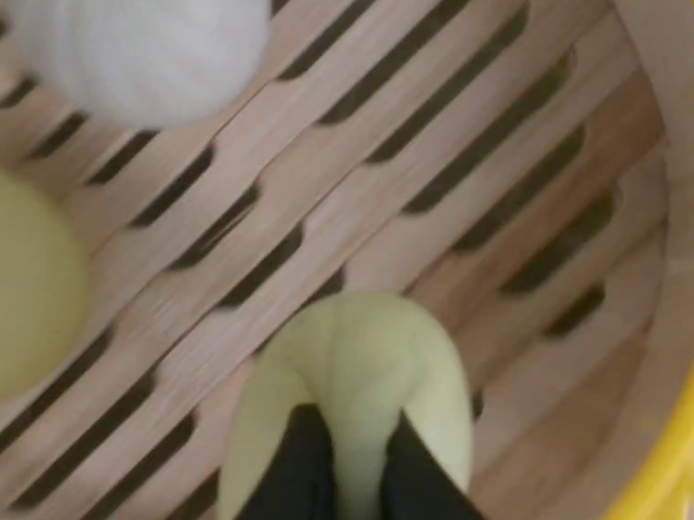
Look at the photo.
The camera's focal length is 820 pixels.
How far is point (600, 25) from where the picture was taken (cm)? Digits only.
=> 20.0
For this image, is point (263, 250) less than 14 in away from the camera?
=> Yep
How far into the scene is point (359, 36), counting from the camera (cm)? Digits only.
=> 20.0
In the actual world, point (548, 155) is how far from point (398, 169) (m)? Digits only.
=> 0.036
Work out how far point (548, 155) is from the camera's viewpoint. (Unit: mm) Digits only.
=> 201
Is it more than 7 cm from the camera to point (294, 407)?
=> Yep
